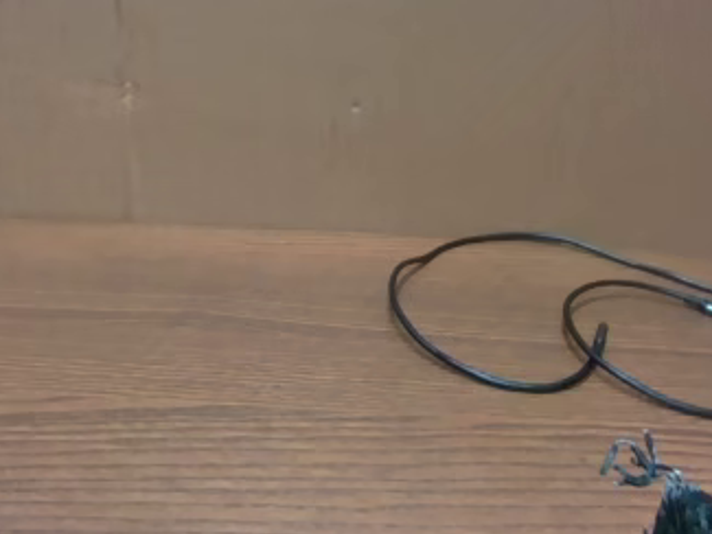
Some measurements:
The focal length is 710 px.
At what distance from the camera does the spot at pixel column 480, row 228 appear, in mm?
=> 638 mm
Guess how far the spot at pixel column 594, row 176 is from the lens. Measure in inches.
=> 24 in
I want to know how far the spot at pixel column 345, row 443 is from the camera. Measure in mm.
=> 380 mm
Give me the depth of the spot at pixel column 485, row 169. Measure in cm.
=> 62 cm
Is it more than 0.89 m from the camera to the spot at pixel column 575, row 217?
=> No
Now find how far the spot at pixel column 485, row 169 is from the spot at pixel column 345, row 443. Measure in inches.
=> 12 in
